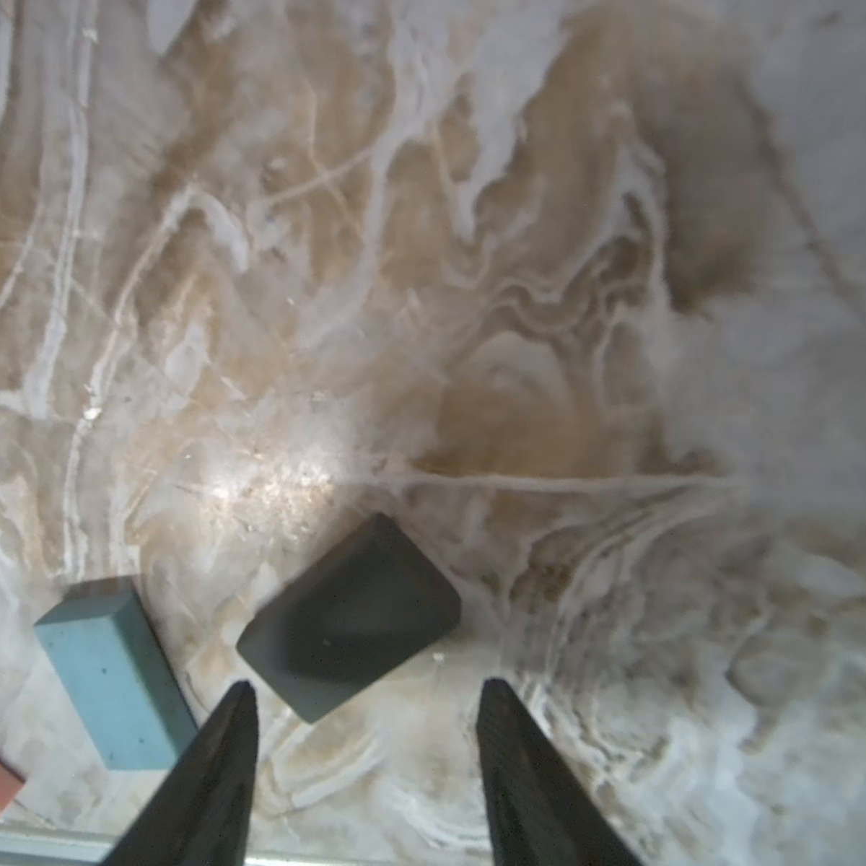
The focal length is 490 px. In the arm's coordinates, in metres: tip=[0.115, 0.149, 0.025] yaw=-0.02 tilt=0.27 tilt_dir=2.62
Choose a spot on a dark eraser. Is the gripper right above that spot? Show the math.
Dark eraser: at (350, 615)
Where the gripper would land: (382, 677)
Error right in the image ≈ -0.007 m
Error up in the image ≈ 0.014 m
Image right, in the arm's axes = (cos(yaw), sin(yaw)) = (cos(-0.02), sin(-0.02)) = (1.000, -0.020)
Image up, in the arm's axes = (-sin(yaw), cos(yaw)) = (0.020, 1.000)
Move = error right × image right + error up × image up = -0.007 × (1.000, -0.020) + 0.014 × (0.020, 1.000) = (-0.007, 0.014) m
Goal = tip + move = (0.115, 0.149) + (-0.007, 0.014) = (0.108, 0.163) m
Length of the move = √((-0.007)² + 0.014²) = 0.016 m
Lined up (within 0.02 m)? 0.016 < 0.02, so yes
